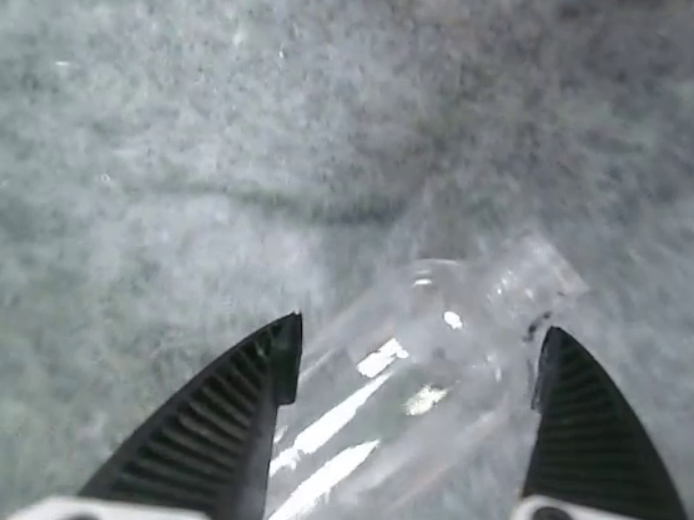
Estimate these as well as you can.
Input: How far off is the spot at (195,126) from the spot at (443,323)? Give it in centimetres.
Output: 8 cm
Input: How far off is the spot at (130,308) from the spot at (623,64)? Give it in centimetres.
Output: 14 cm
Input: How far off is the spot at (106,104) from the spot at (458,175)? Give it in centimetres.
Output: 9 cm
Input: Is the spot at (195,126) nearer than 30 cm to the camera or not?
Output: yes
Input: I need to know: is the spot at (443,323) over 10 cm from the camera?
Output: yes
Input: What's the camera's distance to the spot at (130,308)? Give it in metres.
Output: It's about 0.16 m away.
